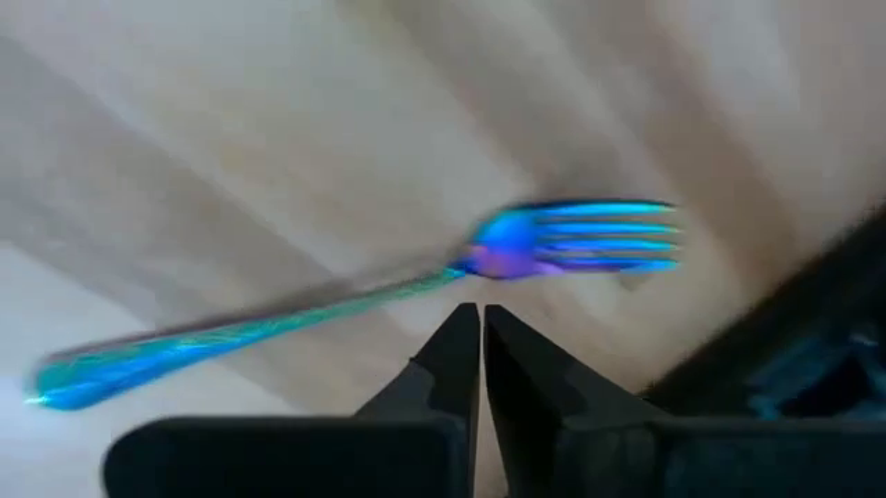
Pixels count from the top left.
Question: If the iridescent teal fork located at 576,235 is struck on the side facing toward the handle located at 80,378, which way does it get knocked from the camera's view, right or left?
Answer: Right.

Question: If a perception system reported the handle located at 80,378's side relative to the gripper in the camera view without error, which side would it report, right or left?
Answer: Left.

